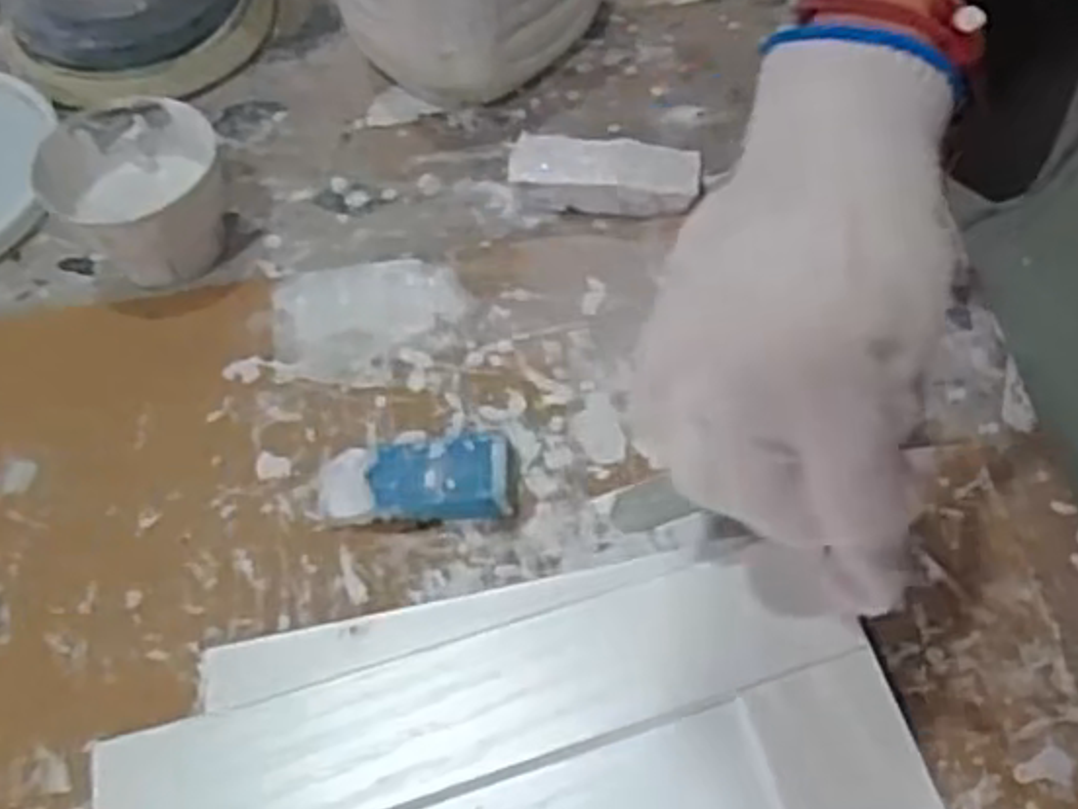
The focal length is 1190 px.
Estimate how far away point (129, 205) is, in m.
0.433
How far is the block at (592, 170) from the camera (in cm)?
47.8
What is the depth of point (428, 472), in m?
0.385
